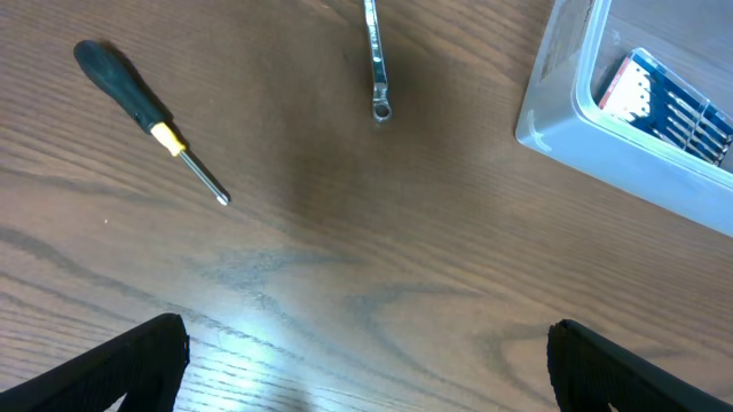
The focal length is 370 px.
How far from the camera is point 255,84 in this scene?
289 mm

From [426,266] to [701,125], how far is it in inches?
11.58

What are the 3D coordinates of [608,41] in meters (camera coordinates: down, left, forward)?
(-0.154, -0.224, 0.344)

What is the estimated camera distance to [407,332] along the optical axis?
291 mm

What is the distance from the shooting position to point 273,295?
27.6 cm

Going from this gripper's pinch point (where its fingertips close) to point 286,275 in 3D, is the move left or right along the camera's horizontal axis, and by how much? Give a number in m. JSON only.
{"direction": "left", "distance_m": 0.060}

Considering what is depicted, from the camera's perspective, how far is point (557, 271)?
12.47 inches

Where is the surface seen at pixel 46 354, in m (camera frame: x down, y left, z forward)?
(0.100, 0.218, 0.249)

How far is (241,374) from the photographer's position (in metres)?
0.27

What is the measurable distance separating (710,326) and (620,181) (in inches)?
6.53

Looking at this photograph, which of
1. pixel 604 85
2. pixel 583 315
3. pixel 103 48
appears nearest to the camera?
pixel 103 48

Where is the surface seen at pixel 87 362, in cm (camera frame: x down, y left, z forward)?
(2.8, 5.1, 6.7)

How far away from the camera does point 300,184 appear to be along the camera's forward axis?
288mm

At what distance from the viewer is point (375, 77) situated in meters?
0.30

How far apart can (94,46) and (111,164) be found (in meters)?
0.08

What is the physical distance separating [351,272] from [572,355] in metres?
0.21

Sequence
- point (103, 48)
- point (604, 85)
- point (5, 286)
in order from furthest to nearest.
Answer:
1. point (604, 85)
2. point (103, 48)
3. point (5, 286)

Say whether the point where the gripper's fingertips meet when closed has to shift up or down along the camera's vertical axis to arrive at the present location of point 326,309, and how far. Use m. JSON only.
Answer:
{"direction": "down", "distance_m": 0.045}

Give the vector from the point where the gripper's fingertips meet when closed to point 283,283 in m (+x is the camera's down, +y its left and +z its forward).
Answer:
(0.024, 0.063, 0.183)

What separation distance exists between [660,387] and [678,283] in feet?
1.19

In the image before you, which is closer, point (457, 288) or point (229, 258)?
point (229, 258)

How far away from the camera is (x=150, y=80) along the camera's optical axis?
0.907ft

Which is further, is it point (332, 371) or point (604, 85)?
point (604, 85)

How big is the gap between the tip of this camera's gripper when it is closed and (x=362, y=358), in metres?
0.20

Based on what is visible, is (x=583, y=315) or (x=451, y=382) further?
(x=583, y=315)

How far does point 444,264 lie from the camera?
11.84 inches

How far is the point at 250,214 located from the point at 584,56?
247mm
